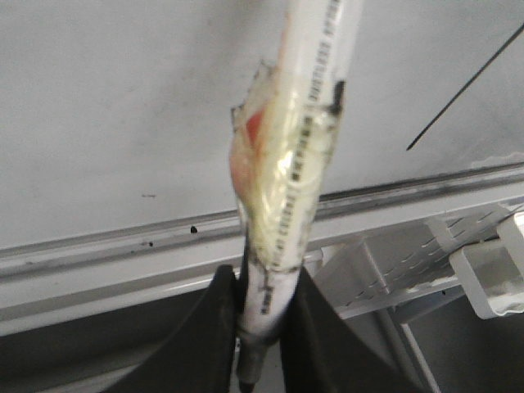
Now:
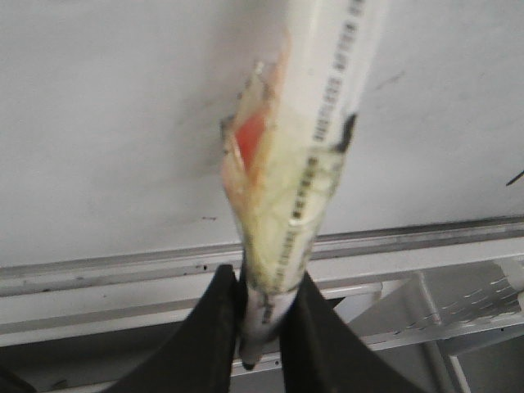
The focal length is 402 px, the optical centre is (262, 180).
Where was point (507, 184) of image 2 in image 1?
[408, 148]
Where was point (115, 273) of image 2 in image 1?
[64, 255]
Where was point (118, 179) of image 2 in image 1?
[57, 159]
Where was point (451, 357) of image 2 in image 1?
[403, 326]
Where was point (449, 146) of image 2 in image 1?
[348, 115]
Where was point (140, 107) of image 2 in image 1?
[70, 90]
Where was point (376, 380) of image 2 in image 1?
on the gripper
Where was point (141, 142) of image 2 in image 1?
[75, 123]
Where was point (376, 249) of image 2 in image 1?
hidden
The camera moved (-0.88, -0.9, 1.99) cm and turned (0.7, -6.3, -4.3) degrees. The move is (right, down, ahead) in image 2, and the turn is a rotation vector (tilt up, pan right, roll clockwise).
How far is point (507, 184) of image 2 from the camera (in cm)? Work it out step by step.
Same point in image 1: (408, 148)
Lens distortion: small
Corrected for the turn = (408, 148) rotated by (-0.7, 6.3, 4.3) degrees = (462, 165)
Parallax in x = 462 - 507 = -45 px
Pixels from centre = 462 - 262 = 200 px
Depth = (focal length · move right - pixels from centre · move ahead) / parallax = (402 · (-0.88) - 200 · 1.99) / (-45) = (-353.76 - 398) / (-45) = -751.76 / (-45) = 16.7 cm
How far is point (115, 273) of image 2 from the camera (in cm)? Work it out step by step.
Same point in image 1: (64, 255)
Lens distortion: small
Corrected for the turn = (64, 255) rotated by (-0.7, 6.3, 4.3) degrees = (111, 244)
Parallax in y = 244 - 273 = -29 px
Pixels from centre = 244 - 180 = 64 px
Depth = (focal length · move down - pixels from centre · move ahead) / parallax = (402 · (-0.9) - 64 · 1.99) / (-29) = (-361.8 - 127.36) / (-29) = -489.16 / (-29) = 16.9 cm
